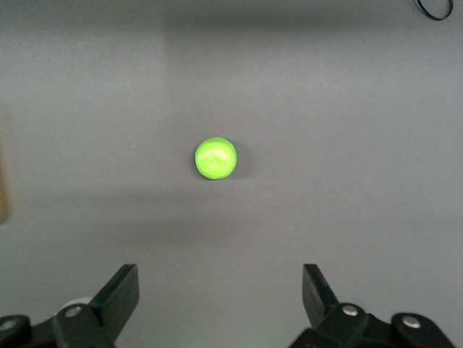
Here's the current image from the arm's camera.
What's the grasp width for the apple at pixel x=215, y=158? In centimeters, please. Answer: About 7.6 cm.
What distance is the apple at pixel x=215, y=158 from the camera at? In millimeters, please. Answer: About 491 mm.
